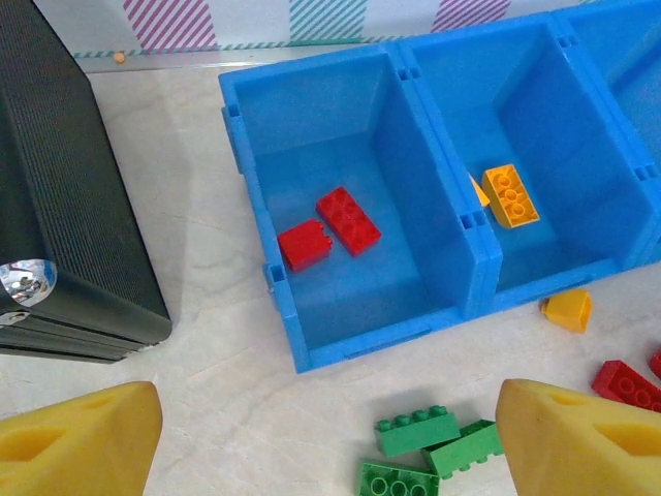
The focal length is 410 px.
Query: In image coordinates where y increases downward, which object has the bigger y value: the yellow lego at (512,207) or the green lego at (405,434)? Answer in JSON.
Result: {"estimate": "the green lego"}
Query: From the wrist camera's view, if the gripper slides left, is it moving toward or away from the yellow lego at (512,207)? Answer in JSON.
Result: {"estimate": "away from"}
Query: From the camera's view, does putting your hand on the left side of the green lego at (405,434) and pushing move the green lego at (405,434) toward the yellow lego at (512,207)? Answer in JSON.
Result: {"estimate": "yes"}
